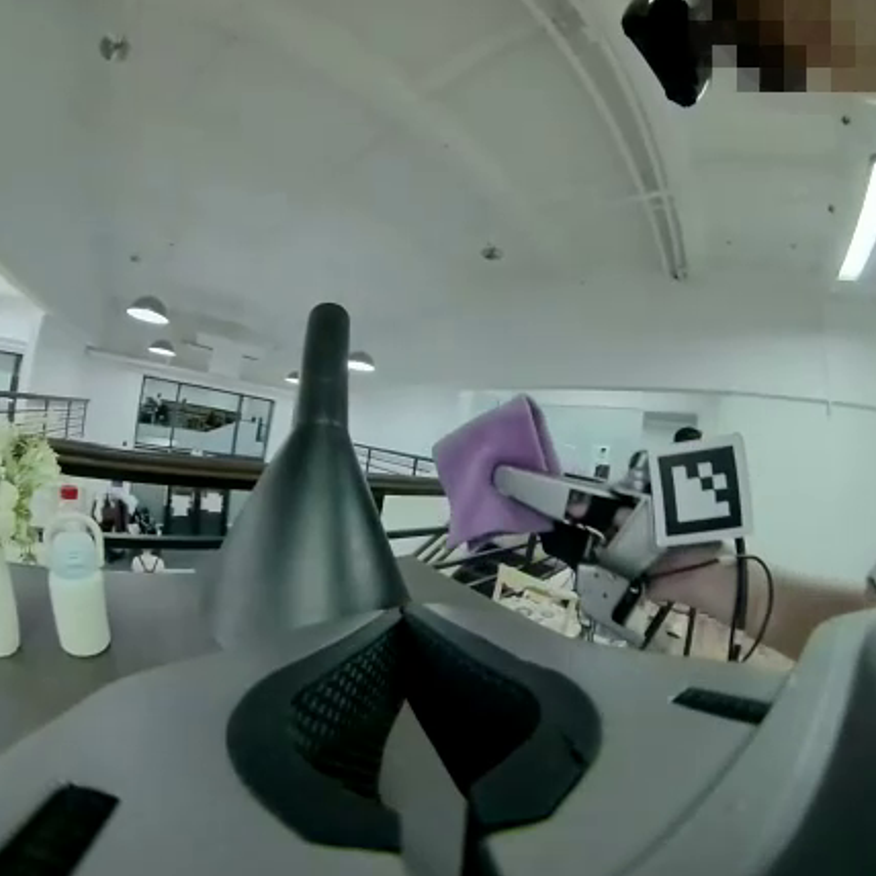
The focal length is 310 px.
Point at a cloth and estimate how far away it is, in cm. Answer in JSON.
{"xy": [512, 434], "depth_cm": 26.5}
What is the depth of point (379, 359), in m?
5.460
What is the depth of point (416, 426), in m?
5.164
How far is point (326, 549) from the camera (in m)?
0.168
